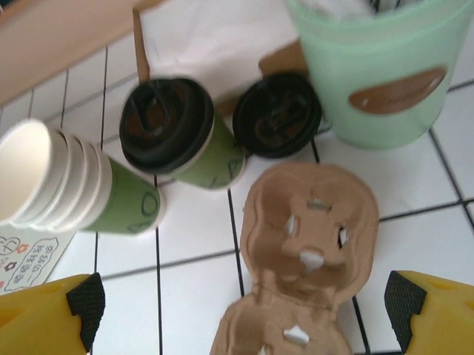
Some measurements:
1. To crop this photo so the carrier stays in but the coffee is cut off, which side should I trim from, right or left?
left
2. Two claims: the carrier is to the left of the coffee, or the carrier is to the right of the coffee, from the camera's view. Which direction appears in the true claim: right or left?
right
